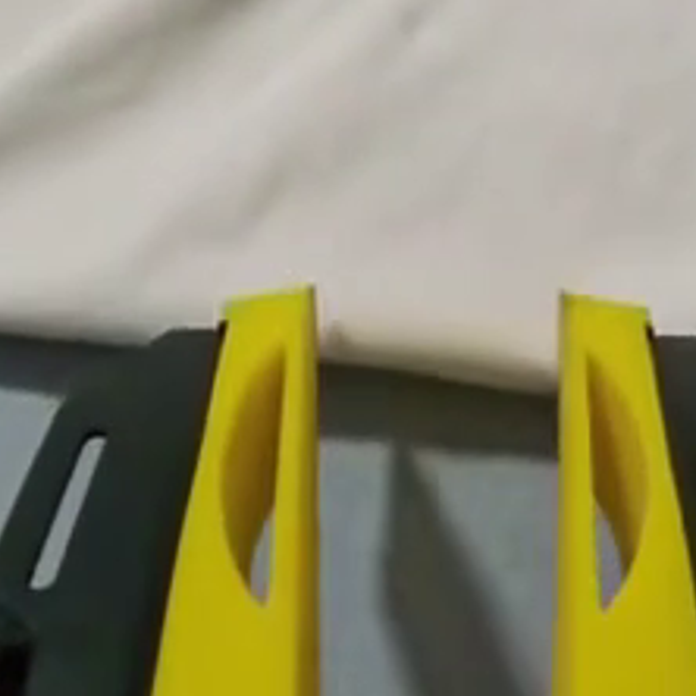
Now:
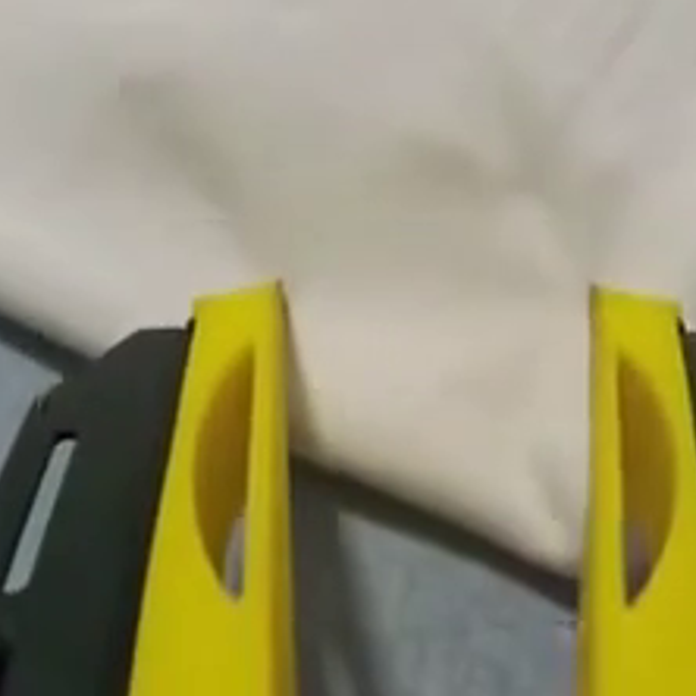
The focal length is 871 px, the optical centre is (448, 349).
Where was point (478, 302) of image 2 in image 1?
[677, 268]
